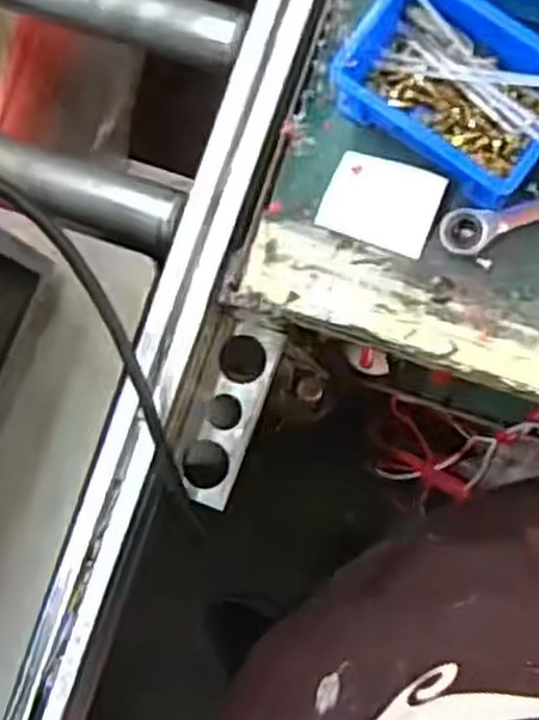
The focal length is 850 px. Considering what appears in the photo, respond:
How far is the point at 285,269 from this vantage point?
624 mm

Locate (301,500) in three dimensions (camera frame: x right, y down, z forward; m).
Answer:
(0.050, 0.216, 1.288)

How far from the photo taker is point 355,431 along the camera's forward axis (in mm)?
1298

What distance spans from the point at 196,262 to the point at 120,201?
0.08 metres

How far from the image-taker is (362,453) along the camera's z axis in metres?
1.31

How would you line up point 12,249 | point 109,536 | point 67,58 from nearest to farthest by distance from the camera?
1. point 12,249
2. point 109,536
3. point 67,58

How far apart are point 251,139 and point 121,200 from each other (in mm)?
113

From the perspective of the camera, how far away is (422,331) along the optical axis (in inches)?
23.66

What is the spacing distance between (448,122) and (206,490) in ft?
1.09

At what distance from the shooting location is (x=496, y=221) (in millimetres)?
596

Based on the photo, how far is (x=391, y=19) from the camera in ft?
1.98

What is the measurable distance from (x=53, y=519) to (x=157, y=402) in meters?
0.12

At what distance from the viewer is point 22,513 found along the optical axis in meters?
0.65

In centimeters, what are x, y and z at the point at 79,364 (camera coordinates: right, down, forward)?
(-14.6, 0.4, 65.9)

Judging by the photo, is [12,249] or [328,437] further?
[328,437]

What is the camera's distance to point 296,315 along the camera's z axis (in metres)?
0.62

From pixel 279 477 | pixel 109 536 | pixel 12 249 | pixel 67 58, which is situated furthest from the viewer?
pixel 279 477

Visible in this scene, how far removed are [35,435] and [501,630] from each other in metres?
0.39

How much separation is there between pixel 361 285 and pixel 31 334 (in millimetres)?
251

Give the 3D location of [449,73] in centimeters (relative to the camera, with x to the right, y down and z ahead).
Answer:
(12.4, -19.5, 59.7)

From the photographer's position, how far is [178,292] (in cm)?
65.6

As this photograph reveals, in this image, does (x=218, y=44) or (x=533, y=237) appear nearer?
(x=533, y=237)
